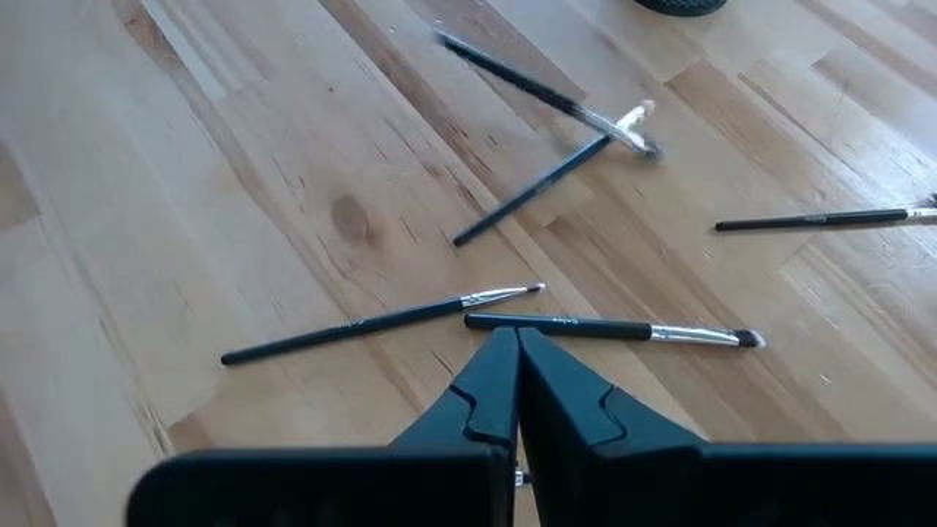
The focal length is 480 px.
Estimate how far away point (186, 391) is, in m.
0.195
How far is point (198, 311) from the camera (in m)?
0.209
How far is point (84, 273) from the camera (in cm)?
21.3
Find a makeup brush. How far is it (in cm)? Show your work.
Location: (524, 82)
Edges: (437, 34), (658, 151)
Apparent size = sqrt((658 - 437)**2 + (151 - 34)**2) = 250 px
Physical size ~ 14.8 cm
Distance = focal length * physical size / apparent size = 480 * 14.8 / 250 = 28.4 cm
